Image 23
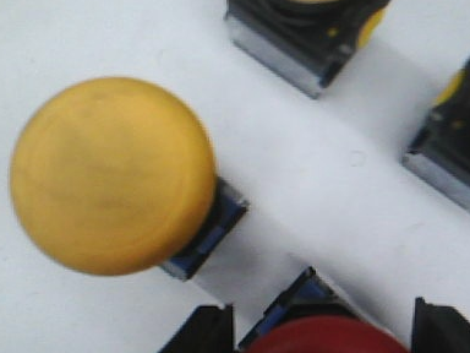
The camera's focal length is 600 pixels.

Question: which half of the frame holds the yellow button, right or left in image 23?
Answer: Left

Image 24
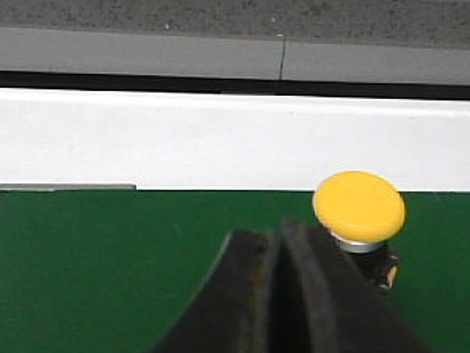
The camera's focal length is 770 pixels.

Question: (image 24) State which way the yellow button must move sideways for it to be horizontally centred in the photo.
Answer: Left

